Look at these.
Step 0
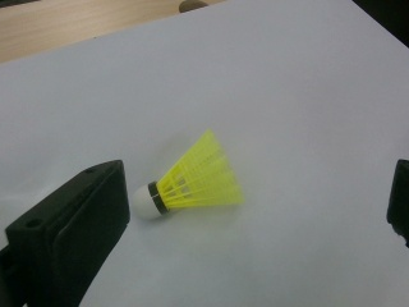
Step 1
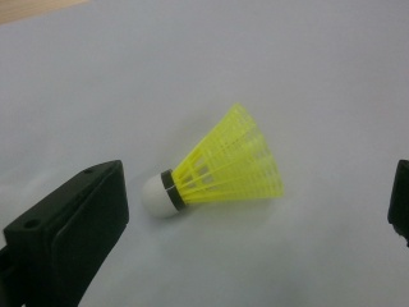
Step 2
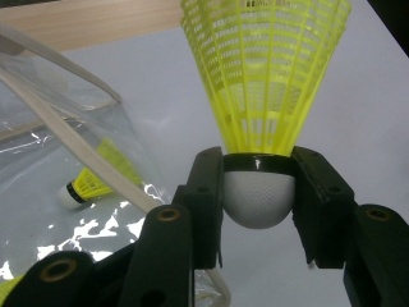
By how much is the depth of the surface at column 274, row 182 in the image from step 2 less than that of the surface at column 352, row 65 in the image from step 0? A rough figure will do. 27 centimeters.
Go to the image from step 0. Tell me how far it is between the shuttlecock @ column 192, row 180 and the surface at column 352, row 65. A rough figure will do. 29 centimeters.
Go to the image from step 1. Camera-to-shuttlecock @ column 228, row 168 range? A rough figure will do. 16 centimeters.
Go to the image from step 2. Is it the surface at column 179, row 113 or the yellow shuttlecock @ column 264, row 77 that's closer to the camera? The yellow shuttlecock @ column 264, row 77.
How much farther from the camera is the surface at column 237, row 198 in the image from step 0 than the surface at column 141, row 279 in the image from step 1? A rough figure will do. 4 centimeters.
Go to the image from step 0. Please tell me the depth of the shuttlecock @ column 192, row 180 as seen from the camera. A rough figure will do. 21 centimeters.
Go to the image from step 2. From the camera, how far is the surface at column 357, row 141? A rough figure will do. 43 centimeters.
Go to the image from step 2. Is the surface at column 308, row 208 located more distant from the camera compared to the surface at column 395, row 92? No.
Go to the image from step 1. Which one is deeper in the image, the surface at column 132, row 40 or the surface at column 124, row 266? The surface at column 132, row 40.
